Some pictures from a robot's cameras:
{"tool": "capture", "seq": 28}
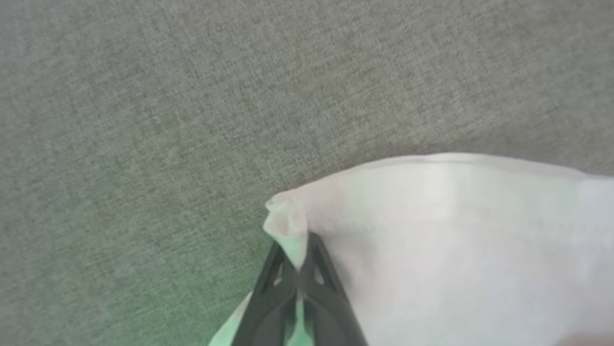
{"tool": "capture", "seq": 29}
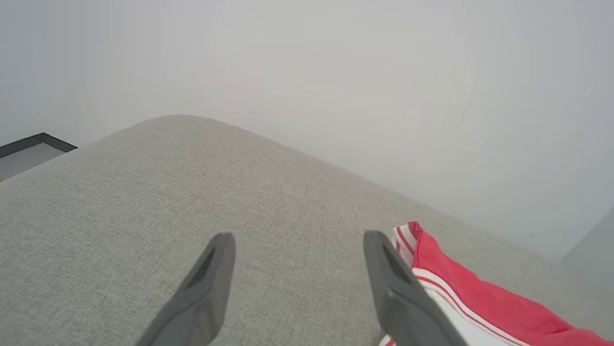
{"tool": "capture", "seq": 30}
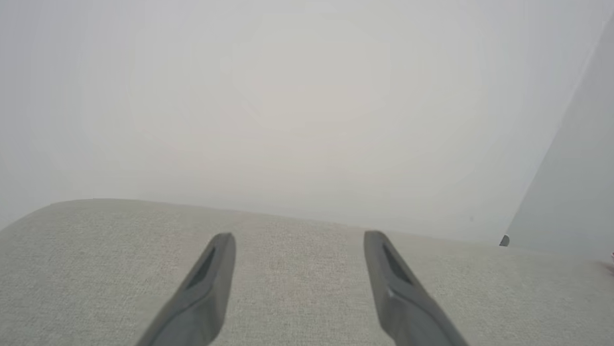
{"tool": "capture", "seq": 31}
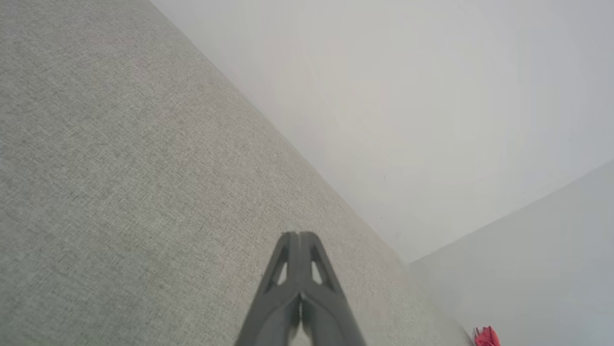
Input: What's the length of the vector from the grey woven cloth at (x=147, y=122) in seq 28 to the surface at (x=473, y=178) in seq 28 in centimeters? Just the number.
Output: 10.1
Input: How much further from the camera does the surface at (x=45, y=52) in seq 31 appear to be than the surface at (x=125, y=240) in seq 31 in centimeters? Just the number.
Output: 3.7
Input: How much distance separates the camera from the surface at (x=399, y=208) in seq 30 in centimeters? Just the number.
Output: 65.5
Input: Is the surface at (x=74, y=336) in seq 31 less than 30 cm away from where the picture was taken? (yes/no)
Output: yes
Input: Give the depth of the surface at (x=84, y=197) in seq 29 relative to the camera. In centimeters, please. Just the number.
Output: 27.7
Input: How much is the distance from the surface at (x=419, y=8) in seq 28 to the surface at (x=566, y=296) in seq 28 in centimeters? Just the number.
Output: 9.9
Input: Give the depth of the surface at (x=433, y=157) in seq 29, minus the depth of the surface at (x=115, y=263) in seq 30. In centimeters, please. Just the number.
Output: 34.9
